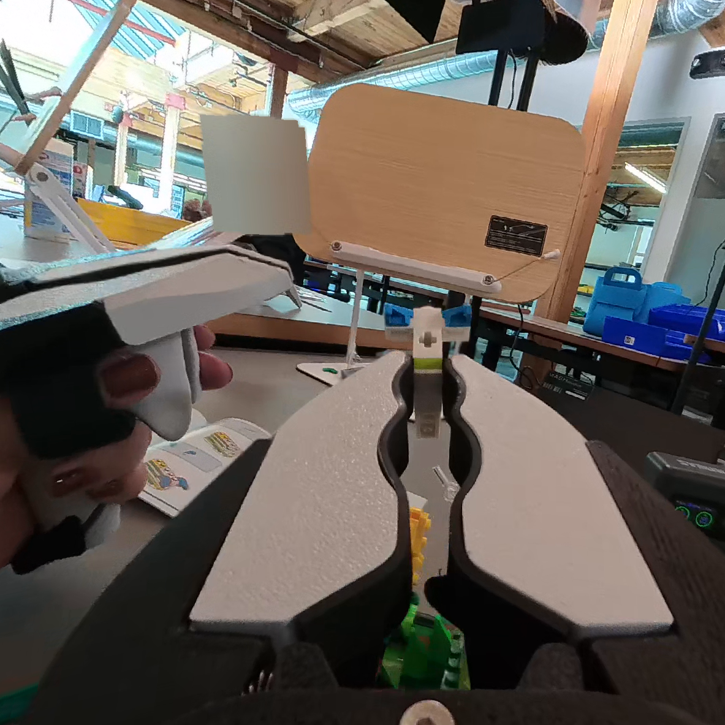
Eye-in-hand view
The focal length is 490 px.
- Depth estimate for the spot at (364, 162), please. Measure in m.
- Depth: 0.646 m.
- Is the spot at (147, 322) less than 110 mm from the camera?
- no
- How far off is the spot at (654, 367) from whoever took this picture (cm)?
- Approximately 167.6 cm.
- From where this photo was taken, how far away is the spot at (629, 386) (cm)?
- I'd say 169.9 cm.
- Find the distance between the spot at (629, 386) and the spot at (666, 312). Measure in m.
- My estimate is 0.477 m.
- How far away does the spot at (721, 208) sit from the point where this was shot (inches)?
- Depth: 131.9 in.
